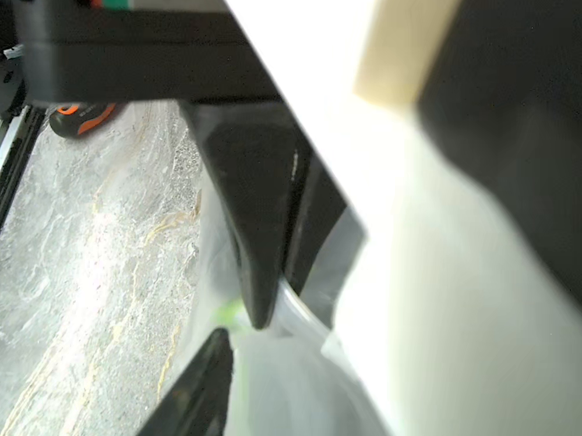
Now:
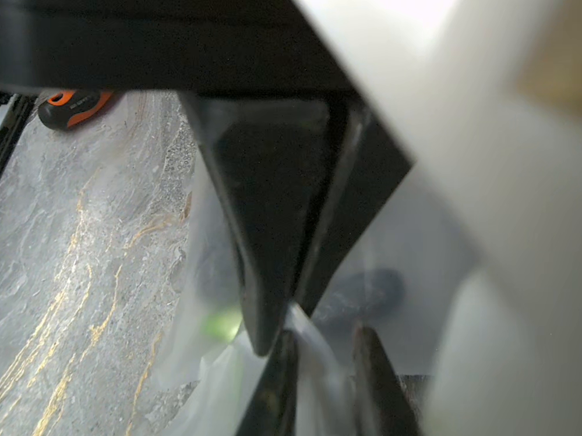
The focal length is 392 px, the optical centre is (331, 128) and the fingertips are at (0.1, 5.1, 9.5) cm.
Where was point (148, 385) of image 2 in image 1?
[170, 374]
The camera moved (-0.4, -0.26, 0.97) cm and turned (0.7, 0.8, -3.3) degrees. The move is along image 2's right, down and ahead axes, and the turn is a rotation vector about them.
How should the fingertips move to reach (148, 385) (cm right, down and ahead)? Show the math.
Same point in image 1: (170, 374)
Lens distortion: small, but non-square pixels can throw off triangulation
Estimated depth ≈ 29.0 cm
Right of the camera ≈ -13.5 cm
Down from the camera ≈ 17.8 cm
Offset = (right, down, depth) − fingertips = (-13.5, 17.8, 29.0) − (0.1, 5.1, 9.5) = (-13.6, 12.7, 19.5) cm
Is that point where the fingertips would close? no
